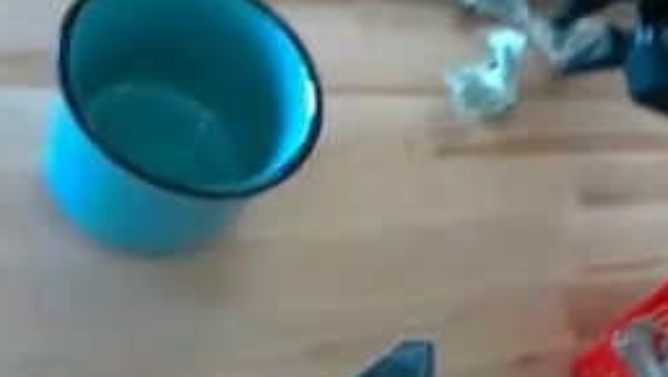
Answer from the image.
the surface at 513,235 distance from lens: 54.3cm
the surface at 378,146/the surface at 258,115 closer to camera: The surface at 258,115
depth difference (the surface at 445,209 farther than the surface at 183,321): 9.4cm
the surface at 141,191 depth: 36.2cm
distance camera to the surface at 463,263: 51.7cm
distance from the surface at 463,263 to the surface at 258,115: 16.3cm
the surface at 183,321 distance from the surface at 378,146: 16.5cm
